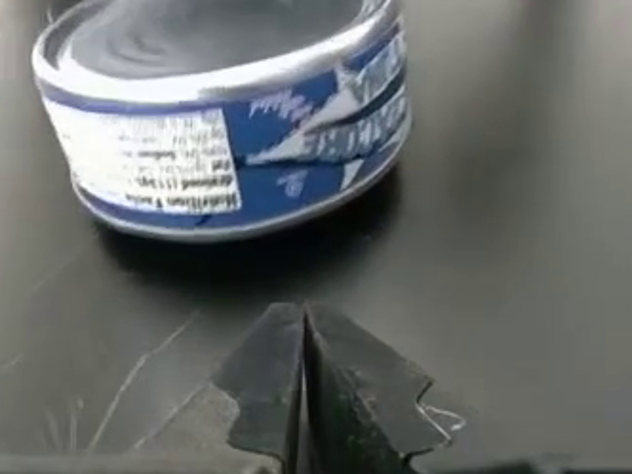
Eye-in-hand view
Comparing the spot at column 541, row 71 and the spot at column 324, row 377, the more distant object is the spot at column 541, row 71.
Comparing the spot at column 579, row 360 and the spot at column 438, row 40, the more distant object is the spot at column 438, row 40.
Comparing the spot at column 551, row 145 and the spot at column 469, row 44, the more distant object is the spot at column 469, row 44.
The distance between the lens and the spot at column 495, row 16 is 19.9 cm.
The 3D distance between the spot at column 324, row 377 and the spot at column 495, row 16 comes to 15.4 cm.
